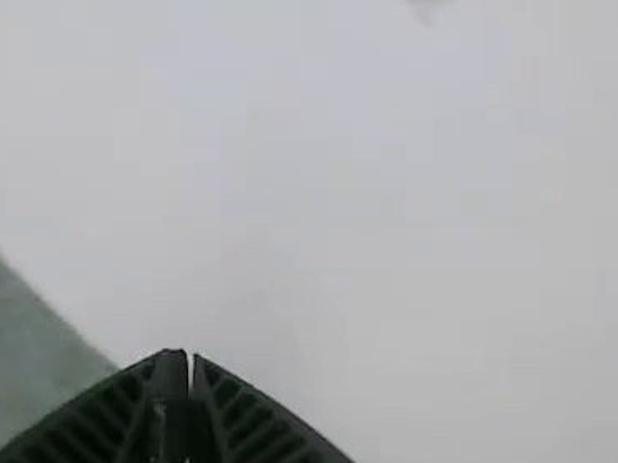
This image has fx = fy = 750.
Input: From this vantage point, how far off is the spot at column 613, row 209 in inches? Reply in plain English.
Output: The spot at column 613, row 209 sits about 17.7 in away.
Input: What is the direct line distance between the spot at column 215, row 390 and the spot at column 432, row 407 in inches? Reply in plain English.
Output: Somewhere around 16.7 in.
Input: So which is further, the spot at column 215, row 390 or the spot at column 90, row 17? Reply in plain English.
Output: The spot at column 90, row 17 is farther.
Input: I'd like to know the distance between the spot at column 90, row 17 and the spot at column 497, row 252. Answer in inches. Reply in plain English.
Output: Around 11.2 in, point to point.
